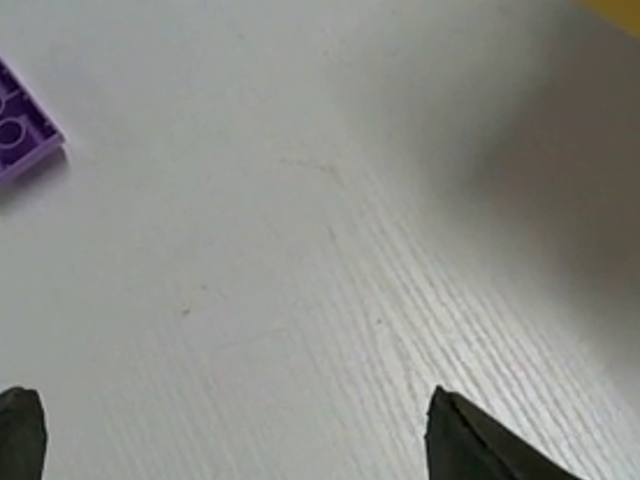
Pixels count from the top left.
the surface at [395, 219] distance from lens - 35 centimeters
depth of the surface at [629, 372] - 32 centimeters
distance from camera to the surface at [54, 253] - 35 centimeters
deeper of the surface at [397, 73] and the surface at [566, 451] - The surface at [397, 73]
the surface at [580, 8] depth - 38 centimeters
